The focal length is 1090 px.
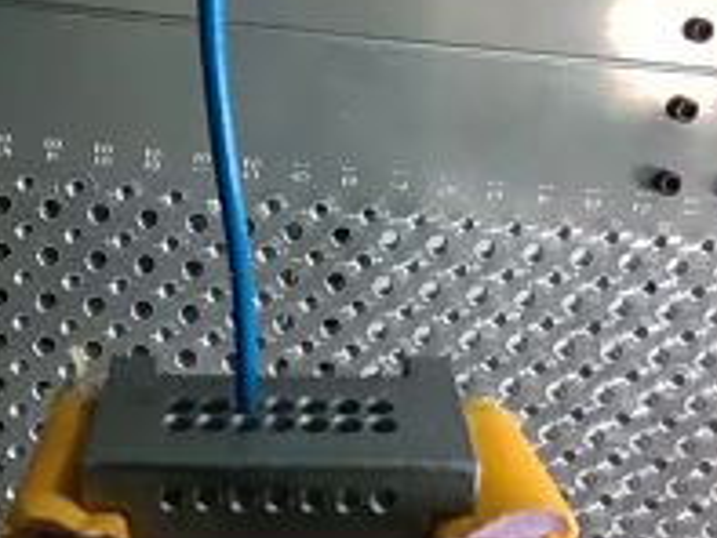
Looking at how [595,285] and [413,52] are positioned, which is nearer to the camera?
[413,52]

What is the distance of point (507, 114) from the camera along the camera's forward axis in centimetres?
44.3

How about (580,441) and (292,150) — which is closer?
(292,150)

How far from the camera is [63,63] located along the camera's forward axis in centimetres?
42.1

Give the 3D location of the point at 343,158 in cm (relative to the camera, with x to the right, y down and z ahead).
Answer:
(-0.6, -4.5, 44.2)

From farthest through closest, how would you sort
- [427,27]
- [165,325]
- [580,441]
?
[580,441] → [165,325] → [427,27]

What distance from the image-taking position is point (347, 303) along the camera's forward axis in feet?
1.51

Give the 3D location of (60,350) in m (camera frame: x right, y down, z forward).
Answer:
(-0.127, 0.035, 0.457)

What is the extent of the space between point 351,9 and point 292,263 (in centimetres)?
10.5

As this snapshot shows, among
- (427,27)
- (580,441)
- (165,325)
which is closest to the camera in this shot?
(427,27)

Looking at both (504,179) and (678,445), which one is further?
(678,445)

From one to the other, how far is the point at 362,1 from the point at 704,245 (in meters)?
0.17

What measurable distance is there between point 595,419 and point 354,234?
0.444 feet

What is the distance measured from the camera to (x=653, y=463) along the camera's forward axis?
49.6cm

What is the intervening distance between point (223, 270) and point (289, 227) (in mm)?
33

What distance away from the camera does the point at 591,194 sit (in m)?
0.46

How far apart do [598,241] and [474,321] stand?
0.06 m

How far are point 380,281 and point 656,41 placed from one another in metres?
0.14

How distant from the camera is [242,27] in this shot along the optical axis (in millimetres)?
423

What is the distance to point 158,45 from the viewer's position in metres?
0.42

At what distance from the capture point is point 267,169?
441mm

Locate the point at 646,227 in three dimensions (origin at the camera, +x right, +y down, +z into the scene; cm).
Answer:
(11.7, -1.7, 46.2)

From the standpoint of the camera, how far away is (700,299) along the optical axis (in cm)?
47.4
